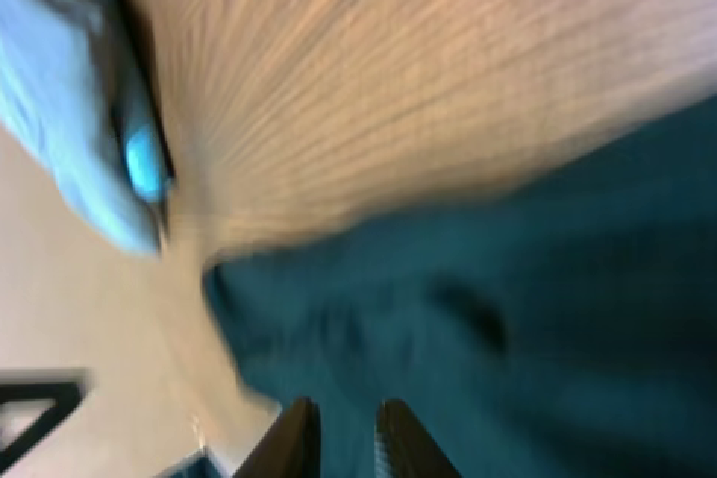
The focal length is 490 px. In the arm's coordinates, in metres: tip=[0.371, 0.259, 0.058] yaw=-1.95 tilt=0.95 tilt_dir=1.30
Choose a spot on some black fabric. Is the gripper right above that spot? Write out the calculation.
Black fabric: pixel (587, 317)
Spot straight below the gripper: (574, 290)
Error right in the picture ≈ 0.006 m
Error up in the picture ≈ -0.006 m
Picture right, in the arm's axes = (cos(yaw), sin(yaw)) = (cos(-1.95), sin(-1.95)) = (-0.370, -0.929)
Picture up, in the arm's axes = (-sin(yaw), cos(yaw)) = (0.929, -0.370)
Move = error right × picture right + error up × picture up = 0.006 × (-0.370, -0.929) + (-0.006) × (0.929, -0.370) = (-0.008, -0.003) m
Target = tip + move = (0.371, 0.259) + (-0.008, -0.003) = (0.363, 0.256) m
Distance to move = √((-0.008)² + (-0.003)²) = 0.009 m
Lined up (within 0.02 m)? 0.009 < 0.02, so yes
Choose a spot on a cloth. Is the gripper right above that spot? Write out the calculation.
Cloth: pixel (55, 53)
Spot straight below the gripper: (574, 290)
Error right in the picture ≈ -0.407 m
Error up in the picture ≈ 0.017 m
Picture right, in the arm's axes = (cos(yaw), sin(yaw)) = (cos(-1.95), sin(-1.95)) = (-0.370, -0.929)
Picture up, in the arm's axes = (-sin(yaw), cos(yaw)) = (0.929, -0.370)
Move = error right × picture right + error up × picture up = -0.407 × (-0.370, -0.929) + 0.017 × (0.929, -0.370) = (0.166, 0.372) m
Target = tip + move = (0.371, 0.259) + (0.166, 0.372) = (0.537, 0.631) m
Distance to move = √(0.166² + 0.372²) = 0.407 m
Lined up (within 0.02 m)? 0.407 ≥ 0.02, so no
